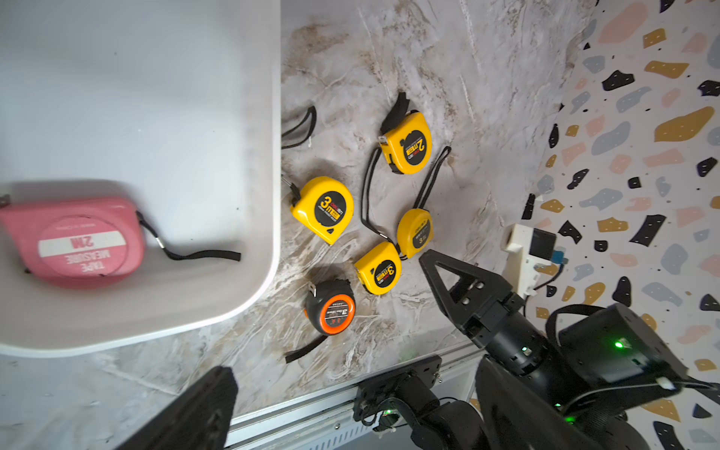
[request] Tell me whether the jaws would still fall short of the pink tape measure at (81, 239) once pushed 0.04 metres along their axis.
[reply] yes
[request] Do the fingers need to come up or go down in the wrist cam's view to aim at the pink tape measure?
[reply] up
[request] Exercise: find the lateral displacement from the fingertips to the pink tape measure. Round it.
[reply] 0.18 metres to the left
